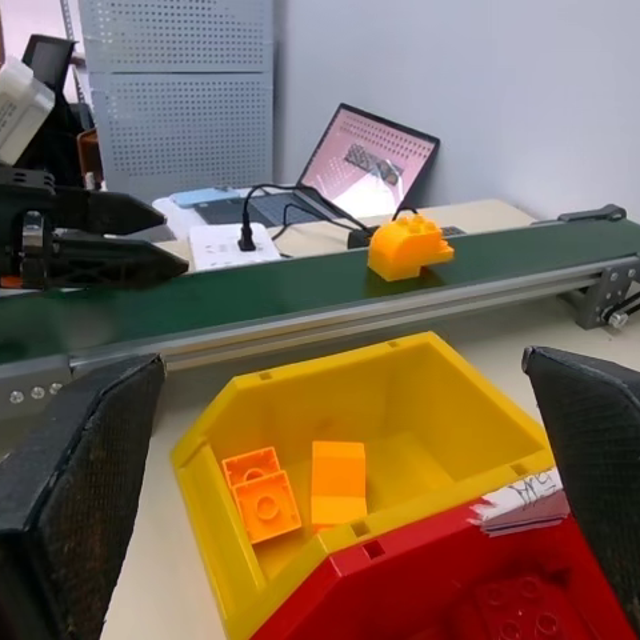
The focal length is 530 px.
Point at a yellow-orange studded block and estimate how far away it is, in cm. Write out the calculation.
Position in the image: (408, 246)
Edges: (368, 266), (440, 230)
Span in pixels = sqrt((440 - 368)^2 + (266 - 230)^2) = 80 px
Physical span ≈ 6.2 cm
Distance = focal length * physical span / span in pixels = 530 * 6.2 / 80 = 41.1 cm
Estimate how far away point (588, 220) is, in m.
0.58
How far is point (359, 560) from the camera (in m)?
0.20
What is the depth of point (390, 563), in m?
0.20
